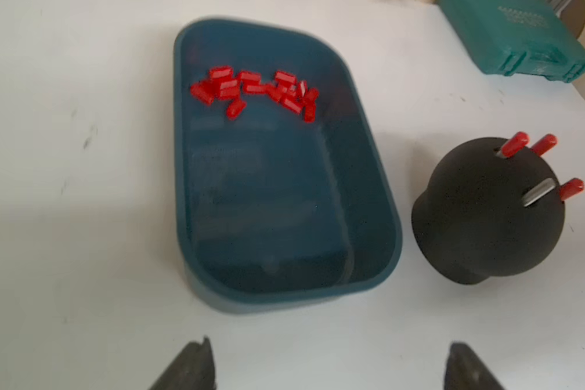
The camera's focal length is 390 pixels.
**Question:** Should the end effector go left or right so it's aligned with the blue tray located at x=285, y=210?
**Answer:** left

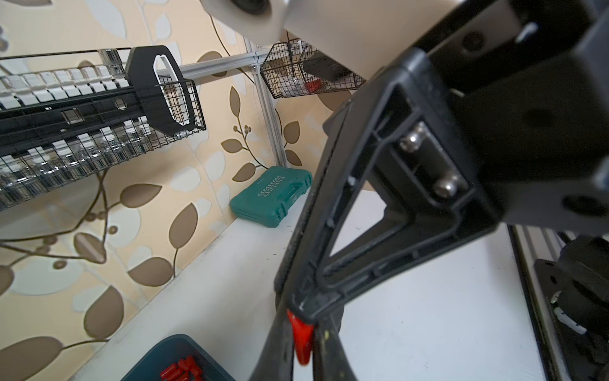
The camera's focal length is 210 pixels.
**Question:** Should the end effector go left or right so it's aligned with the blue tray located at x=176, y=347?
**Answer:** left

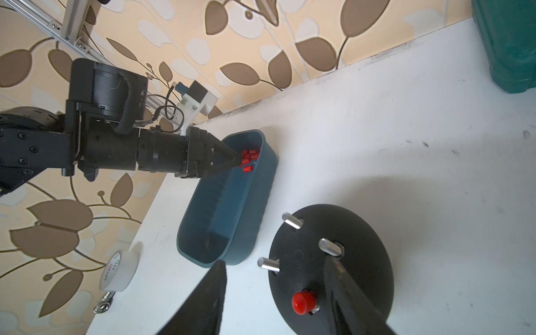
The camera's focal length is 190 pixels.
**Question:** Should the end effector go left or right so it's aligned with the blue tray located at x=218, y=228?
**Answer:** left

